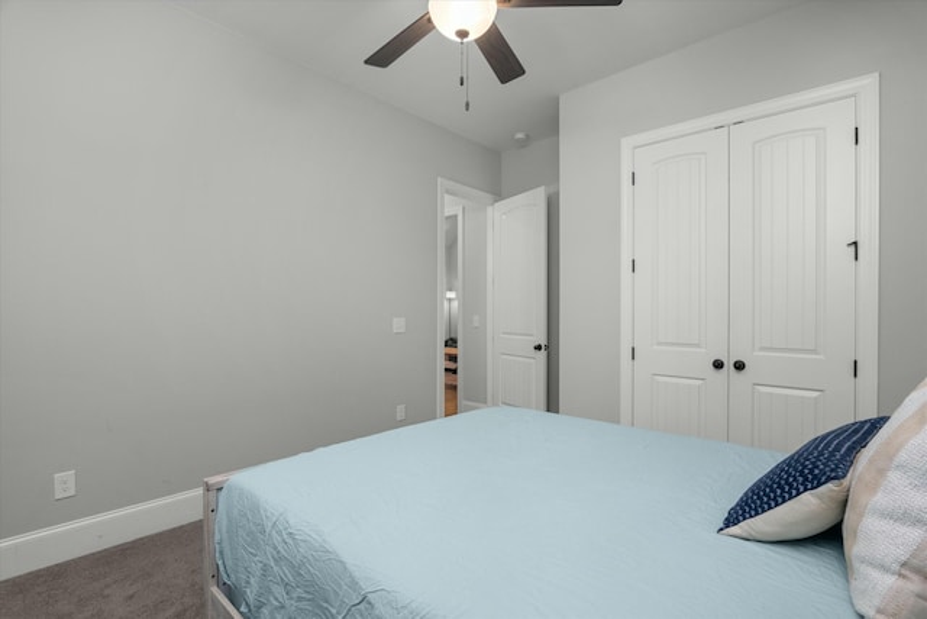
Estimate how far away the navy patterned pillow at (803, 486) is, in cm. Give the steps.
Endpoints: (718, 533), (888, 417)
True size ≈ 43.5 cm
Size in the image = √((888 - 718)² + (533 - 417)²) = 206 px
Focal length ≈ 440 px
Distance = focal length × true size / size in the image = 440 × 43.5 / 206 = 92.9 cm
